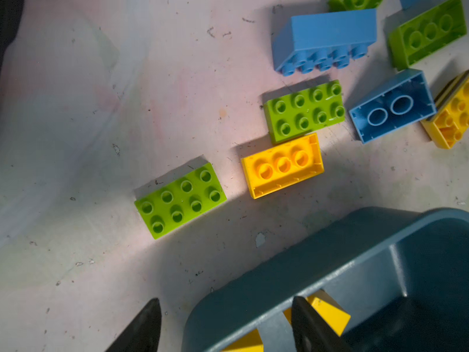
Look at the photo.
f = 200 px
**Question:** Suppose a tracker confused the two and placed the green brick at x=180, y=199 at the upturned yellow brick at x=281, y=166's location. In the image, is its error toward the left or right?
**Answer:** right

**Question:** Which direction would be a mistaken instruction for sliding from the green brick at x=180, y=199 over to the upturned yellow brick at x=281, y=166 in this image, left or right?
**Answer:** left

